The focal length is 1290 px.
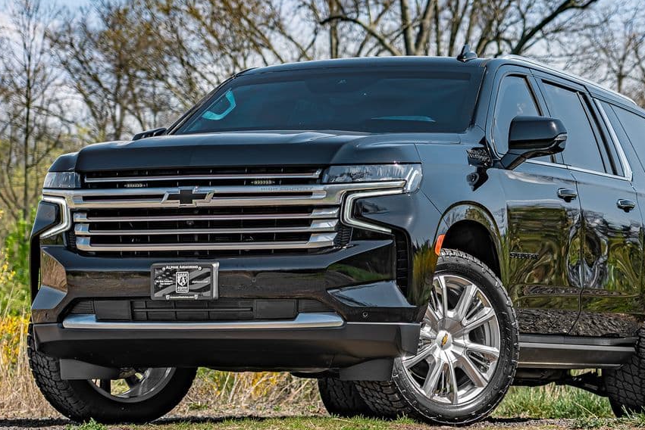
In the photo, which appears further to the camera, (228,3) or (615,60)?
(615,60)

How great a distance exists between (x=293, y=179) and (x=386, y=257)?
0.57 m

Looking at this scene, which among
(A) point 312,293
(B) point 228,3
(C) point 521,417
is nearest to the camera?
(A) point 312,293

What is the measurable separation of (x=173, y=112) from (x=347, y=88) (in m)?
22.7

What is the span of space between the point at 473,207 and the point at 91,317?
1964mm

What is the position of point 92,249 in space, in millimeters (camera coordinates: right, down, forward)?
(-1125, 169, 6385)

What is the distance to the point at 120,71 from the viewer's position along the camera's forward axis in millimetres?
30952

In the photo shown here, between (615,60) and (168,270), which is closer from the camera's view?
(168,270)

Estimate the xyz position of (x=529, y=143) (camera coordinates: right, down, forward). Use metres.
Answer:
(1.11, -0.38, 6.88)

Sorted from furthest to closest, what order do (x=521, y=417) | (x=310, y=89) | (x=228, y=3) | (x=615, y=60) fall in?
(x=615, y=60) → (x=228, y=3) → (x=521, y=417) → (x=310, y=89)

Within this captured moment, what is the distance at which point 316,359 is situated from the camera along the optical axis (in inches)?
238

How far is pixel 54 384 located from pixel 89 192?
126 centimetres

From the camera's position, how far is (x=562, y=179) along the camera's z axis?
757cm

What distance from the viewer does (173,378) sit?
25.4 feet

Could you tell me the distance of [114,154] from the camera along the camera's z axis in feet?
20.9

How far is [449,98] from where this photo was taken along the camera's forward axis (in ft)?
23.8

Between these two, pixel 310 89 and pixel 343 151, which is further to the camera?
pixel 310 89

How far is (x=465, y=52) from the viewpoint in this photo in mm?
7687

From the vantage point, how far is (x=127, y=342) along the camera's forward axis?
627cm

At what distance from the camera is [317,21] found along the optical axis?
28.4 m

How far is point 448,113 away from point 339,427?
1.87 meters

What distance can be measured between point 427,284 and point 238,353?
0.95 metres

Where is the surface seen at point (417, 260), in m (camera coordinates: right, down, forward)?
(0.44, 0.21, 6.02)
